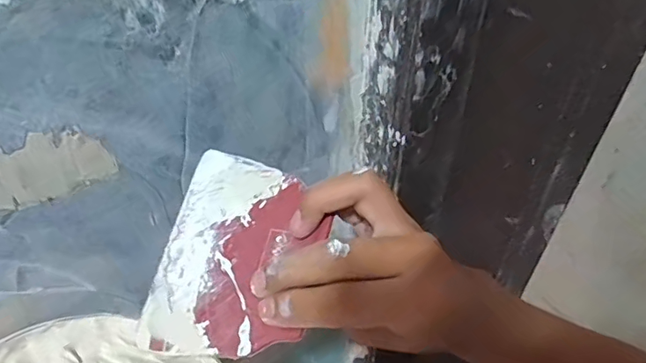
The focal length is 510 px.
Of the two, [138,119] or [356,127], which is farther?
[356,127]

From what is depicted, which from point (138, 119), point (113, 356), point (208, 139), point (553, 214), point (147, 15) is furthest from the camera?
point (553, 214)

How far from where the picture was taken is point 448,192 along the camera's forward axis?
0.544 meters

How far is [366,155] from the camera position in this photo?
1.704ft

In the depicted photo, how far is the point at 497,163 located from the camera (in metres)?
0.484

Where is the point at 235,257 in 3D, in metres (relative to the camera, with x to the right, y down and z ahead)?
(-0.050, 0.043, 0.284)

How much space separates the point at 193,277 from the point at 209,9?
18.8 cm

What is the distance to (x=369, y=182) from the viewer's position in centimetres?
25.4

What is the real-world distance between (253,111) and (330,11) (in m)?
0.101

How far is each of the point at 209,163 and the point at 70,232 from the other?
0.159 m

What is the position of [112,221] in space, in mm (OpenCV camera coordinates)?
(-174, 33, 418)

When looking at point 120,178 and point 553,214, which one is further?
point 553,214

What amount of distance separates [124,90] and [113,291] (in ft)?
0.648

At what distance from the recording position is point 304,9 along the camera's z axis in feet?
1.301

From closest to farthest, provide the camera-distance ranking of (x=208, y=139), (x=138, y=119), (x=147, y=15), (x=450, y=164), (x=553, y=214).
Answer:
1. (x=147, y=15)
2. (x=138, y=119)
3. (x=208, y=139)
4. (x=553, y=214)
5. (x=450, y=164)

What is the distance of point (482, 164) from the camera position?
0.498 m

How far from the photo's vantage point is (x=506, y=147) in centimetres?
46.7

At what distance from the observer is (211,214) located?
30.4 cm

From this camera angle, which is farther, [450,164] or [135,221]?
[450,164]

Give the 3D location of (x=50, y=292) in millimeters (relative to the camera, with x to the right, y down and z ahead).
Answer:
(-229, 94, 423)

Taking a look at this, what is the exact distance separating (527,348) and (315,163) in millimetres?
260

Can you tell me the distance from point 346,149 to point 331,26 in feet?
0.437

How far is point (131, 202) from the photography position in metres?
0.417
